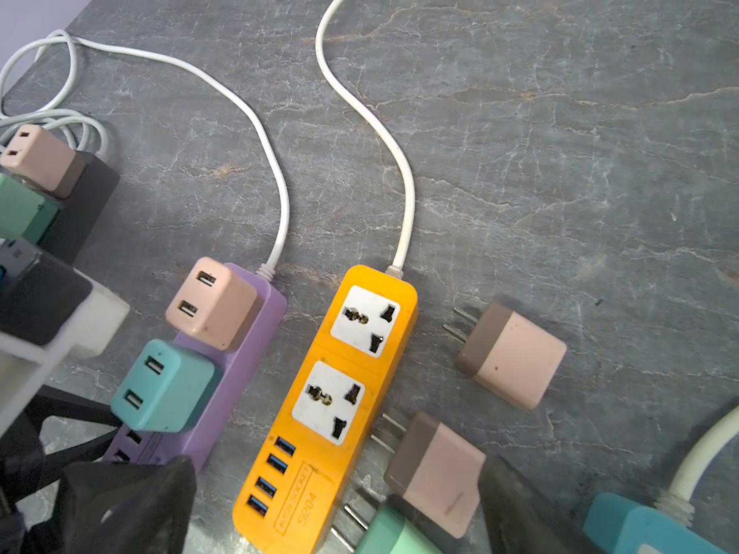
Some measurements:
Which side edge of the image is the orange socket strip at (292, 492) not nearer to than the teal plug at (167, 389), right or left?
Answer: left
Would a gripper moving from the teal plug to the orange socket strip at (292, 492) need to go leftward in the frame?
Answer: no
